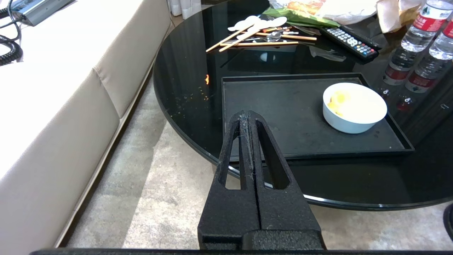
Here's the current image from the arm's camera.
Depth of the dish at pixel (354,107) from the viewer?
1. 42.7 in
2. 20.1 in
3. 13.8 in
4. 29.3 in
2.
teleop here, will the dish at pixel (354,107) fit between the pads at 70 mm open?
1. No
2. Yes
1.
